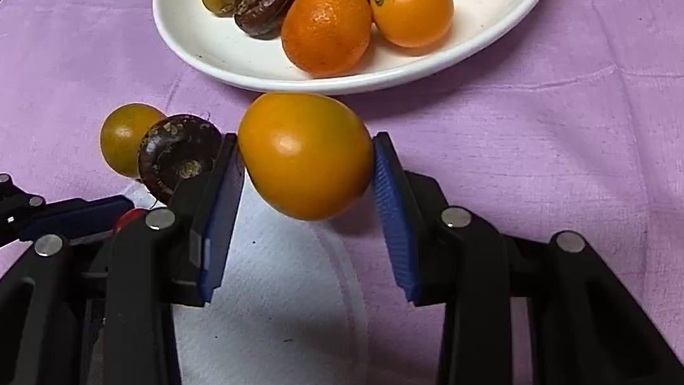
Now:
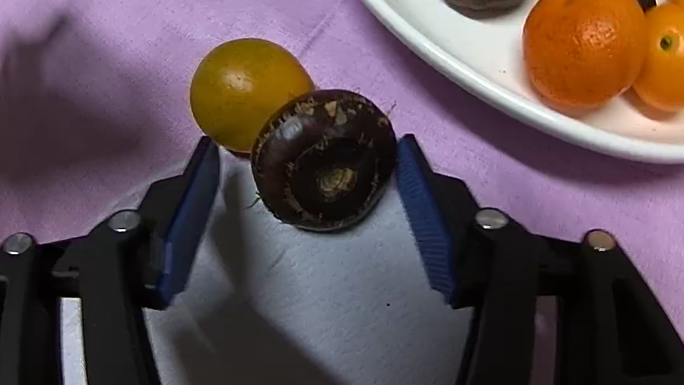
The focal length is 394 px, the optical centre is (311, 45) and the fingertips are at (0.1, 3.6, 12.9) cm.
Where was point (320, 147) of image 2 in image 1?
[167, 151]
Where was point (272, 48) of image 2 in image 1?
[138, 106]
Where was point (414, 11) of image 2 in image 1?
[220, 52]
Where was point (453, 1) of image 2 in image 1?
[251, 33]
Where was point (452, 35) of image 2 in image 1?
[252, 57]
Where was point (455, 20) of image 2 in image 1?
[256, 46]
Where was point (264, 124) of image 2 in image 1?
[137, 150]
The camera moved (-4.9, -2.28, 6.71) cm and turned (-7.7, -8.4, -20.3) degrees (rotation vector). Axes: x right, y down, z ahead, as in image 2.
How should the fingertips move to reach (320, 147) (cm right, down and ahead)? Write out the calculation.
Match in image 1: (167, 151)
Lens distortion: too large to triangulate
Depth by eye ≈ 10.0 cm
Right of the camera = (x − centre x) × depth / focal length = (320 − 311) × 10.0 / 394 = 0.2 cm
Down from the camera = (y − centre y) × depth / focal length = (147 − 45) × 10.0 / 394 = 2.6 cm
Offset = (right, down, depth) − fingertips = (0.2, 2.6, 10.0) − (0.1, 3.6, 12.9) = (0.1, -1.0, -2.9) cm
Is that point where the fingertips would close? maybe
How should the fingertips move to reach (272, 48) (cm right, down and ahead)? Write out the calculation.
Match in image 1: (138, 106)
Lens distortion: too large to triangulate
Depth by eye ≈ 12.7 cm
Right of the camera = (x − centre x) × depth / focal length = (272 − 311) × 12.7 / 394 = -1.3 cm
Down from the camera = (y − centre y) × depth / focal length = (48 − 45) × 12.7 / 394 = 0.1 cm
Offset = (right, down, depth) − fingertips = (-1.3, 0.1, 12.7) − (0.1, 3.6, 12.9) = (-1.4, -3.5, -0.2) cm
Is that point where the fingertips would close? no
